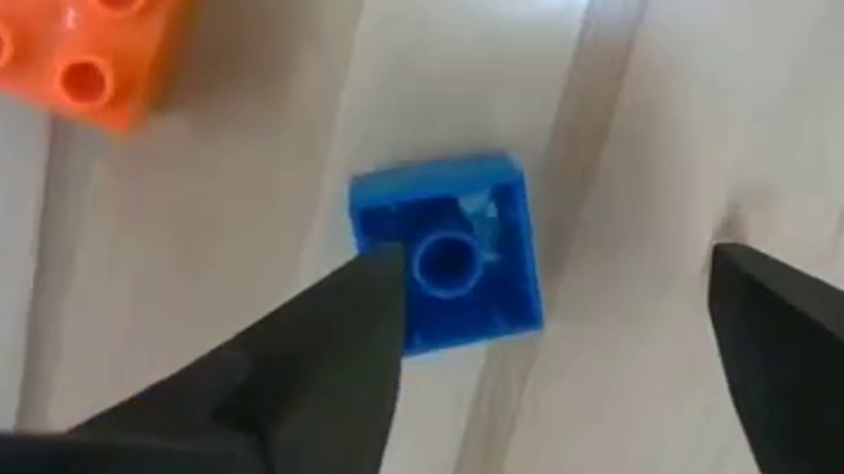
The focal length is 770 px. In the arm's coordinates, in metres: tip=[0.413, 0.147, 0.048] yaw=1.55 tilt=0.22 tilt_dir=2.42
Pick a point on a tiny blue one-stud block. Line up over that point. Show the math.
Tiny blue one-stud block: at (444, 255)
Spot straight below the gripper: (521, 209)
Gap right in the image ≈ -0.015 m
Gap up in the image ≈ -0.009 m
Image right, in the arm's axes = (cos(yaw), sin(yaw)) = (cos(1.55), sin(1.55)) = (0.021, 1.000)
Image up, in the arm's axes = (-sin(yaw), cos(yaw)) = (-1.000, 0.021)
Move = gap right * image right + gap up * image up = -0.015 * (0.021, 1.000) + (-0.009) * (-1.000, 0.021) = (0.009, -0.015) m
Target = tip + move = (0.413, 0.147) + (0.009, -0.015) = (0.422, 0.132) m
Distance to move = sqrt(0.009^2 + (-0.015)^2) = 0.017 m
Lined up before the move (within 0.02 m)? 0.017 < 0.02, so yes
